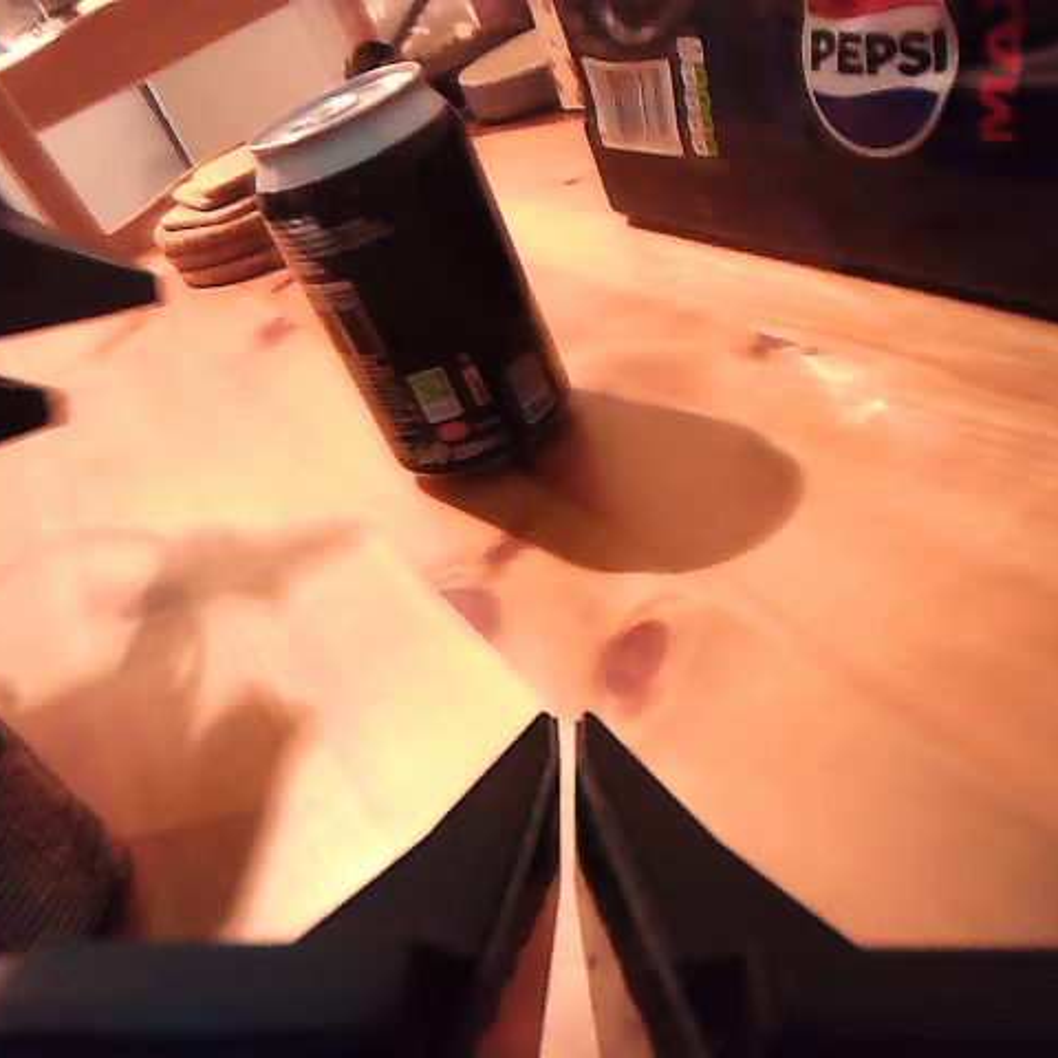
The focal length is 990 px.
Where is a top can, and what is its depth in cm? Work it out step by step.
Position in the image: (347, 126)
Edge pixels: (258, 169), (426, 86)
Size in pixels = sqrt((426 - 258)^2 + (169 - 86)^2) = 187 px
Actual size: about 5.2 cm
Distance from the camera = focal length * actual size / size in pixels = 990 * 5.2 / 187 = 27.5 cm
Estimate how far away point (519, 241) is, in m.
0.492
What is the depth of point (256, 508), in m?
0.365
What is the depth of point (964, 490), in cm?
23.6
